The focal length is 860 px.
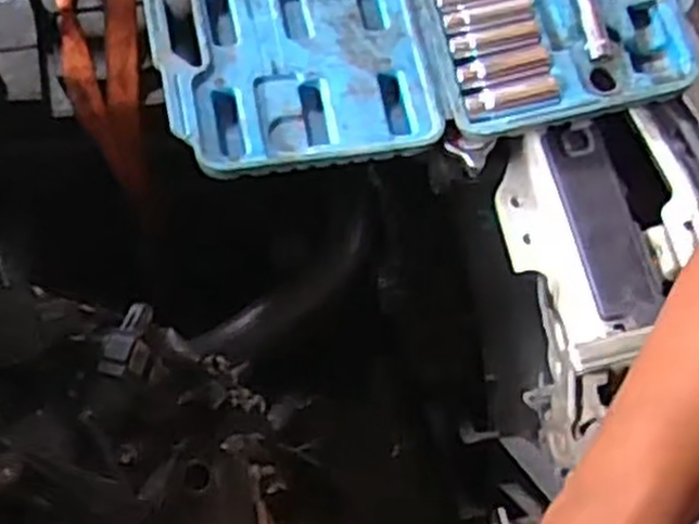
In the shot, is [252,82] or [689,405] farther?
[252,82]

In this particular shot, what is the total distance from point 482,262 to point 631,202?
117 millimetres

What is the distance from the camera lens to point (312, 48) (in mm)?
612

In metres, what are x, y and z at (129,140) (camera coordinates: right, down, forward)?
(-0.176, -0.097, 0.679)

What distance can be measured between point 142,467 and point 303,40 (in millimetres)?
326

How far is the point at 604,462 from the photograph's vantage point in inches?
14.33

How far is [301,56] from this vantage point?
1.993 ft

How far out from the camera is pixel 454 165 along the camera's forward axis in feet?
2.179

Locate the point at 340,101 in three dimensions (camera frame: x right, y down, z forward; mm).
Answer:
(-7, -113, 600)

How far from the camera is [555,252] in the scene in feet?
2.054

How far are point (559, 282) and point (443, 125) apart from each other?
5.63 inches

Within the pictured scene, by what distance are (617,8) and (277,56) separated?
0.818ft

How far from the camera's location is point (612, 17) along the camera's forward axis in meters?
0.619

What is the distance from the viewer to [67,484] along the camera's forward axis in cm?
49.3

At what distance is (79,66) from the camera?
64.4 centimetres

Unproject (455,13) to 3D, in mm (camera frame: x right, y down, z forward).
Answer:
(78, -184, 630)

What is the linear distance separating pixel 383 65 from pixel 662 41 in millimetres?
206

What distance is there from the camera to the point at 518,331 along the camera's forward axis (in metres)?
0.654

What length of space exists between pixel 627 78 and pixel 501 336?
0.211 metres
